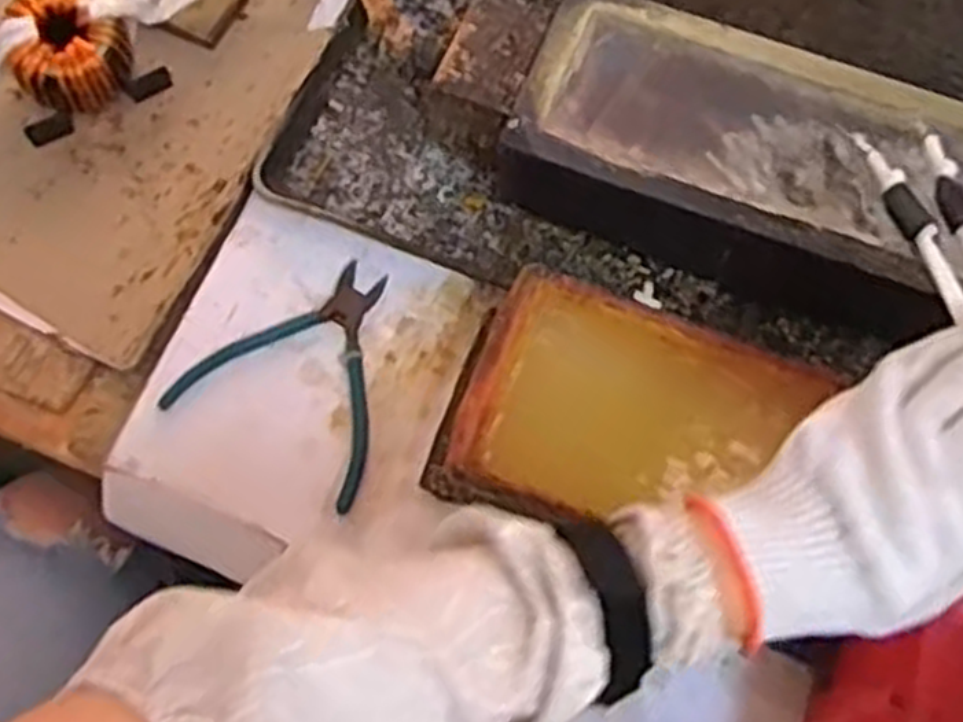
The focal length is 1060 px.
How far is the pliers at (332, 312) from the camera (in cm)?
63.5
